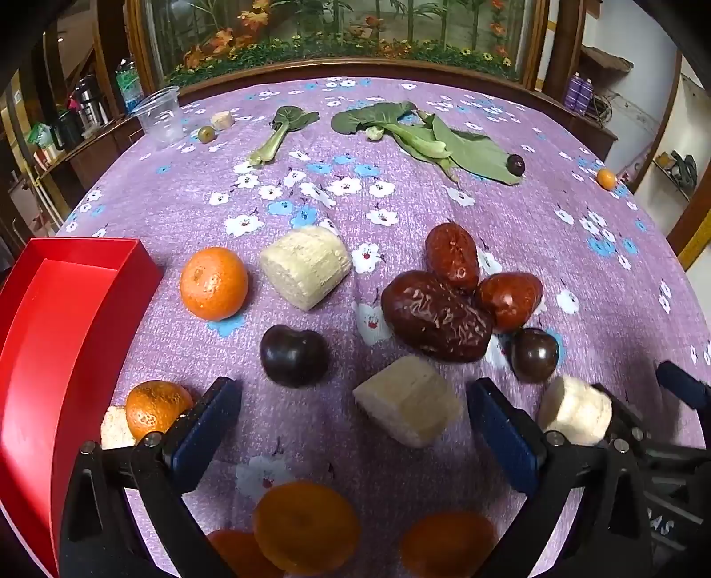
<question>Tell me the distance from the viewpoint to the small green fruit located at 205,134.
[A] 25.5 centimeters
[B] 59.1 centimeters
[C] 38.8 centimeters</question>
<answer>[A] 25.5 centimeters</answer>
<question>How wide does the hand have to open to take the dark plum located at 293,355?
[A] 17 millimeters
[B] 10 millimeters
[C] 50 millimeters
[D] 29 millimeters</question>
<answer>[D] 29 millimeters</answer>
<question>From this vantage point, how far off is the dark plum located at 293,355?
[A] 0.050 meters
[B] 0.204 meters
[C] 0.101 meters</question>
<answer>[C] 0.101 meters</answer>
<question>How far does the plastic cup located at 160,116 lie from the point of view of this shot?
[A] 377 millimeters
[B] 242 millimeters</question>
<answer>[B] 242 millimeters</answer>
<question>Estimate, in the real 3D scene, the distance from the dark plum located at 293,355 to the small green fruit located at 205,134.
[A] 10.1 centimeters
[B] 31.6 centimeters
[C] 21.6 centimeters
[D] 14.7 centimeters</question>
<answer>[B] 31.6 centimeters</answer>
